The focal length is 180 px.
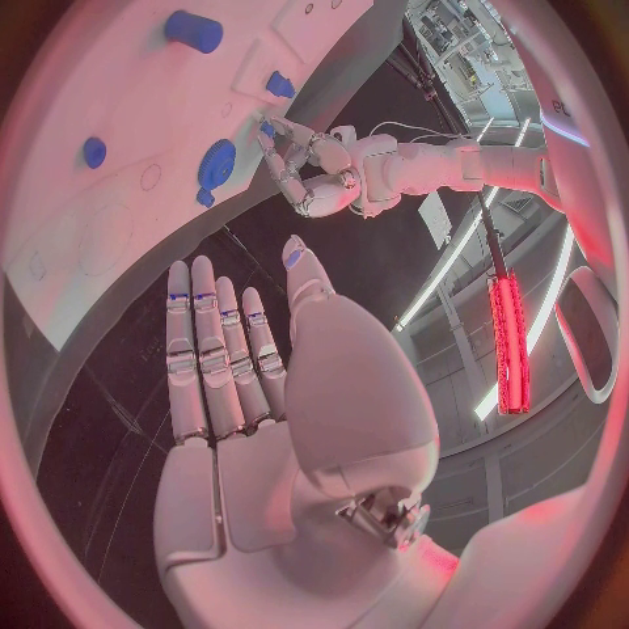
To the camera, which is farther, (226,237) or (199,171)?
(226,237)

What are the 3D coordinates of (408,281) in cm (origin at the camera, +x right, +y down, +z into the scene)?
(66.0, -17.6, 104.9)

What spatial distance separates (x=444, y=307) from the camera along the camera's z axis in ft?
7.16

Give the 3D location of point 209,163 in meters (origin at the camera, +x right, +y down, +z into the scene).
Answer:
(-0.121, -0.148, 0.165)

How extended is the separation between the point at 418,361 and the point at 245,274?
2944 millimetres

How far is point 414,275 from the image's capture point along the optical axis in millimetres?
1042

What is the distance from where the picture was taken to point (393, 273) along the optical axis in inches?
40.49

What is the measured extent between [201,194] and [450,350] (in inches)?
127.01

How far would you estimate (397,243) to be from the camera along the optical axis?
0.97 m

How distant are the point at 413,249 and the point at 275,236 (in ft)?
2.80

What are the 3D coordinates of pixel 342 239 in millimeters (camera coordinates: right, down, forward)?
(192, -335, 938)

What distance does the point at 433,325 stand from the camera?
2.55 meters

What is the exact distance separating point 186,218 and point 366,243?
0.94 m

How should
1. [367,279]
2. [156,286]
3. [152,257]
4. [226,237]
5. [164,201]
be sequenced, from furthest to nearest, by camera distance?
[367,279] → [226,237] → [156,286] → [152,257] → [164,201]

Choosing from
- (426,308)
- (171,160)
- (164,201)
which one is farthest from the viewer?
(426,308)

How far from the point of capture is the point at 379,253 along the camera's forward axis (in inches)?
38.86

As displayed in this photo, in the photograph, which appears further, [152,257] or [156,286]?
[156,286]

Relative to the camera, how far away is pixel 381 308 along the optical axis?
3.598ft

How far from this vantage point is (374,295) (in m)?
1.06

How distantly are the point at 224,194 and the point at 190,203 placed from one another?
0.10 meters

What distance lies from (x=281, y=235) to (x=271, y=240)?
2.19 inches

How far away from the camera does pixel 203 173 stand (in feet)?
0.56

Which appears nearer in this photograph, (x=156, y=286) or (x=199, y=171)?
(x=199, y=171)
